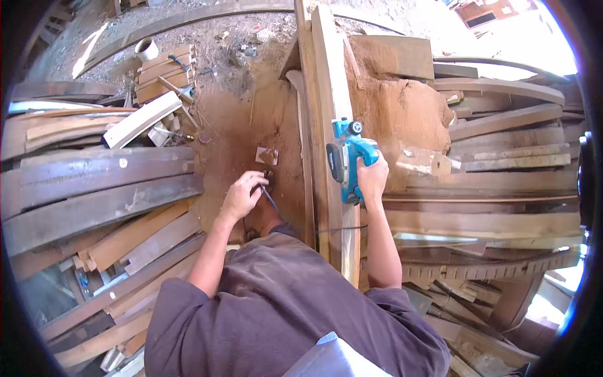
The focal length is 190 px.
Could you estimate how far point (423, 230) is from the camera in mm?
913

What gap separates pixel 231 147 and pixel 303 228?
0.76 meters

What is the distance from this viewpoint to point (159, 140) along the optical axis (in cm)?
99.0

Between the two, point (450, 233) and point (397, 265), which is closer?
point (397, 265)

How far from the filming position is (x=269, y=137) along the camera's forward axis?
1.33 metres

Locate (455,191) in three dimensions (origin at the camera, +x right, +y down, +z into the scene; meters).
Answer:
(0.878, 0.053, 0.813)

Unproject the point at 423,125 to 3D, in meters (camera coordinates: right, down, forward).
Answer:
(0.721, -0.324, 0.901)

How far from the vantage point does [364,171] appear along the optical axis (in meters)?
0.47

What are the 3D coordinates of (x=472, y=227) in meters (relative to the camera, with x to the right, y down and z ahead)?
(0.985, 0.257, 0.728)

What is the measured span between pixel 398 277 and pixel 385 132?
2.861ft

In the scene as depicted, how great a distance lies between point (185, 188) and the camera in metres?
1.05

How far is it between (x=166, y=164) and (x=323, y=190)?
88.8 centimetres

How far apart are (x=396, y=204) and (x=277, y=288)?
991 millimetres

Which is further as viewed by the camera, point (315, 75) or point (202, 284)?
point (315, 75)

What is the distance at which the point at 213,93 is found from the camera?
1206 millimetres

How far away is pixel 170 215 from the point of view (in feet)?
3.22

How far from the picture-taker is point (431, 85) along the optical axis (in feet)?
3.19

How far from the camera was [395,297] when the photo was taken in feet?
1.03

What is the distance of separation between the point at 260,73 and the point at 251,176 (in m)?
1.06

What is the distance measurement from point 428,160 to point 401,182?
21.0 cm

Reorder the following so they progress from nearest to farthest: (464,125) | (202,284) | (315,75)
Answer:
(202,284) → (315,75) → (464,125)

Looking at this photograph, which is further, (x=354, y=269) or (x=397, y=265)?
(x=354, y=269)

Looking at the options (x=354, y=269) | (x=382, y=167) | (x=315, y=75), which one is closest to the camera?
(x=382, y=167)
